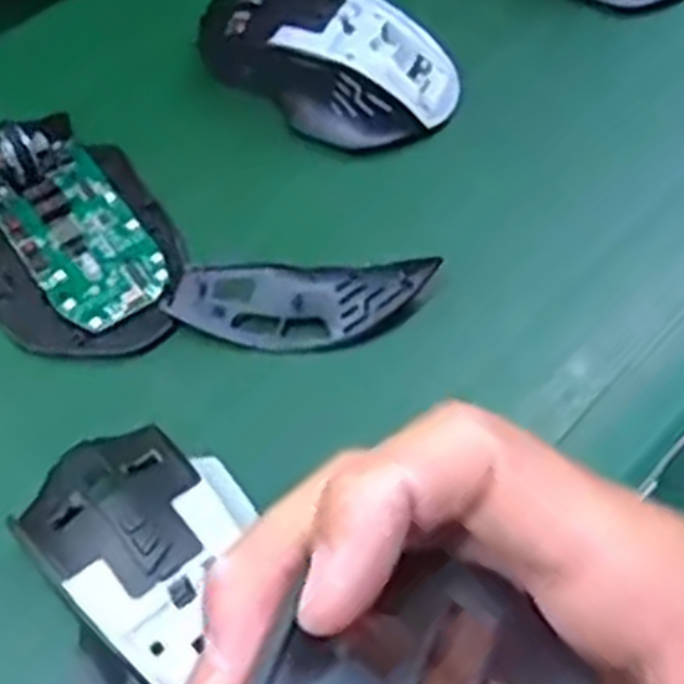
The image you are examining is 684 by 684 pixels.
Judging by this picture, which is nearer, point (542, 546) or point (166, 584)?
point (542, 546)

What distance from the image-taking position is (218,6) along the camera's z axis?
18.66 inches

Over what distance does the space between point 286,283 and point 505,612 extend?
0.230 m

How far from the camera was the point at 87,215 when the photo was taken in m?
0.428

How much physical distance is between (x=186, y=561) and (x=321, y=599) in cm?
16.5

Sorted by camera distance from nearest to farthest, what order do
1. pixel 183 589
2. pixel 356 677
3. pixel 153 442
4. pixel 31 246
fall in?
pixel 356 677
pixel 183 589
pixel 153 442
pixel 31 246

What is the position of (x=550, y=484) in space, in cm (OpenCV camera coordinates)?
(3.7, 2.5, 19.1)

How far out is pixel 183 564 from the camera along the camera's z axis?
1.095 feet

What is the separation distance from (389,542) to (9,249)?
11.29 inches

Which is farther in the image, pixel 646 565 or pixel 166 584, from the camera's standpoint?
pixel 166 584

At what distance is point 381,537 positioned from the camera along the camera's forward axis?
0.180m

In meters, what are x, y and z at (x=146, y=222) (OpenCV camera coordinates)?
(-0.078, -0.048, 0.431)

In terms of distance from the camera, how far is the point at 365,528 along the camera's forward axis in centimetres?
18.0

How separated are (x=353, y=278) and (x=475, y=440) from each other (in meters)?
0.231

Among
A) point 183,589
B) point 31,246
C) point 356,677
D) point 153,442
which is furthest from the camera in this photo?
point 31,246

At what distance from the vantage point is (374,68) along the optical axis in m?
0.443

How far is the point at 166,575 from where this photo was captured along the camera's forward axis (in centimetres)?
33.3

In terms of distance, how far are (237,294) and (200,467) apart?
7.6 cm

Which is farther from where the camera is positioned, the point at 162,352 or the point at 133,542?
the point at 162,352

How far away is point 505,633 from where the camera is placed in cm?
19.6

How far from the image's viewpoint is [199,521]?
342 millimetres

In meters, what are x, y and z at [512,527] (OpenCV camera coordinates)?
(0.030, 0.032, 0.191)
